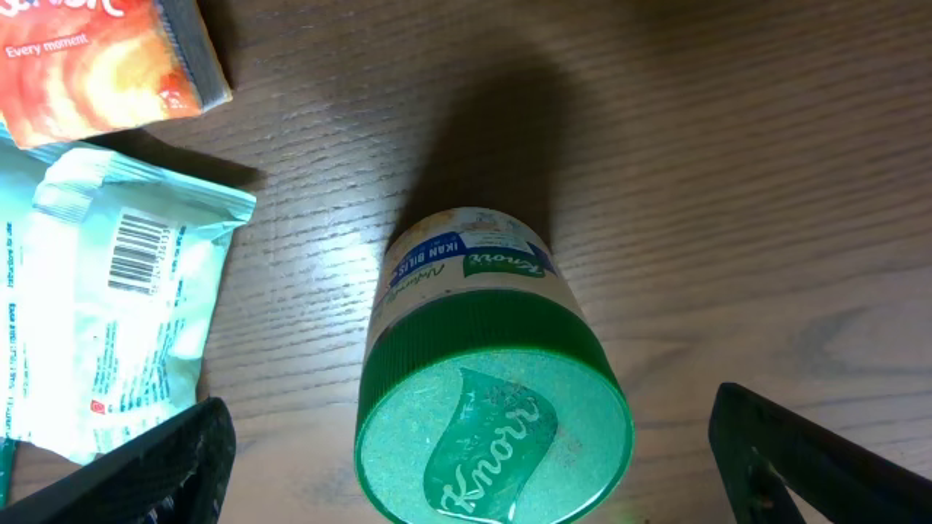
- Without any mirroring error, which side of the gripper does the barcode show up on in the camera image, right or left?
1: left
2: right
- 1
- Turn the image a quarter turn counterclockwise. Which of the orange packet at column 108, row 60 or the barcode would then be further right?
1: the orange packet
2: the barcode
- 2
